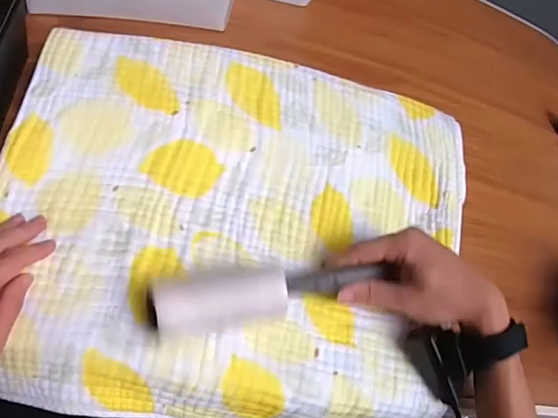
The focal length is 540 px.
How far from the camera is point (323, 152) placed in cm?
52.6

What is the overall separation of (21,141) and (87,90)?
82mm

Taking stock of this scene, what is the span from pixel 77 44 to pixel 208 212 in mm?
215

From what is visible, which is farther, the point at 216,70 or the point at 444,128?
the point at 444,128

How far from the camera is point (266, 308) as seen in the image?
39.5 cm

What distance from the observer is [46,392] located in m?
0.366

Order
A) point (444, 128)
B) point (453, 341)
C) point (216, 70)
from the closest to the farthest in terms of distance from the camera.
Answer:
point (453, 341)
point (216, 70)
point (444, 128)

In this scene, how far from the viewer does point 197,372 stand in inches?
15.16

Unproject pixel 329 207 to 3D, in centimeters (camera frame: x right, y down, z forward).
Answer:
(4.8, -0.2, 50.9)

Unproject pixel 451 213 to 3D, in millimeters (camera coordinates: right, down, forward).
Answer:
(184, 0, 547)

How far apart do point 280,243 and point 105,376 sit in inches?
7.48

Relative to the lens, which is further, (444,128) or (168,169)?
(444,128)

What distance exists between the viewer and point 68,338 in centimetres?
36.5

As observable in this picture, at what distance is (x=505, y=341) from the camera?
0.403 meters

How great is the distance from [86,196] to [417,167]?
1.102 ft

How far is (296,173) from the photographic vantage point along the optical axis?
51.1cm

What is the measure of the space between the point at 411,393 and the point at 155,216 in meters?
0.269

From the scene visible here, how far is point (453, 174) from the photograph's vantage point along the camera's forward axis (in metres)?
0.566

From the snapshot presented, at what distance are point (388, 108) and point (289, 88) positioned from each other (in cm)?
11.4

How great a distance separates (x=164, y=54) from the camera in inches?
20.14

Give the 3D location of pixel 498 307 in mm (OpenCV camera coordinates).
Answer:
(187, 73, 416)

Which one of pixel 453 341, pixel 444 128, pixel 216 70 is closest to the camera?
pixel 453 341
